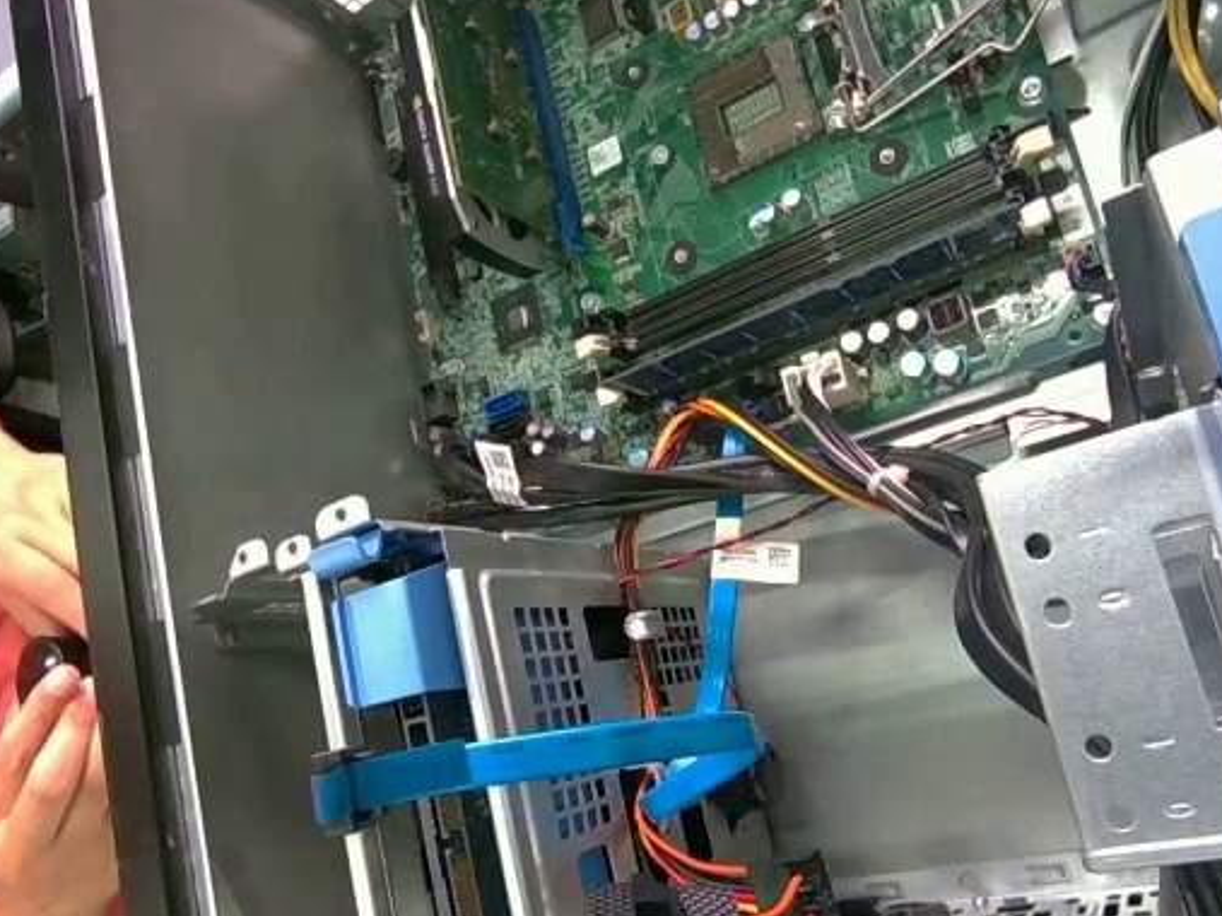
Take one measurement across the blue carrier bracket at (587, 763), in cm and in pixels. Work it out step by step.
Actual size ~ 8.4 cm
Edge pixels: (314, 793), (758, 745)
Size in pixels = sqrt((758 - 314)**2 + (793 - 745)**2) = 447 px
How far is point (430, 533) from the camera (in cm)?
23.0
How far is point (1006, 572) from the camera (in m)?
0.144
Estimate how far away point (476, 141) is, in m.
0.317
